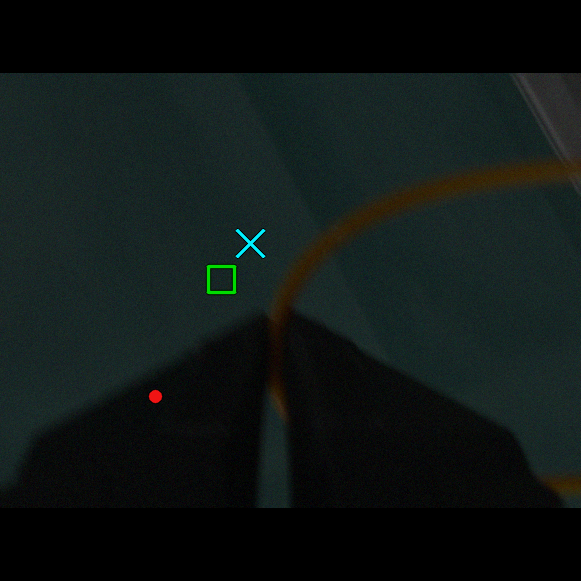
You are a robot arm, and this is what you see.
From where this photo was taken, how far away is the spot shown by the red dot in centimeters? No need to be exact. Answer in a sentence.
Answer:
The range from the camera to the spot shown by the red dot is 9 centimetres.
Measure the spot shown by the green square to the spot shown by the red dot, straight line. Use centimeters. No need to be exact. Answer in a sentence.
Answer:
The actual distance between the spot shown by the green square and the spot shown by the red dot is close to 21 centimetres.
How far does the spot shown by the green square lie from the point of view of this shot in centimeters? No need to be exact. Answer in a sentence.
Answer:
The spot shown by the green square sits 30 centimetres from the camera.
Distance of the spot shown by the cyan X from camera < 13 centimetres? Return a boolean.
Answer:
False
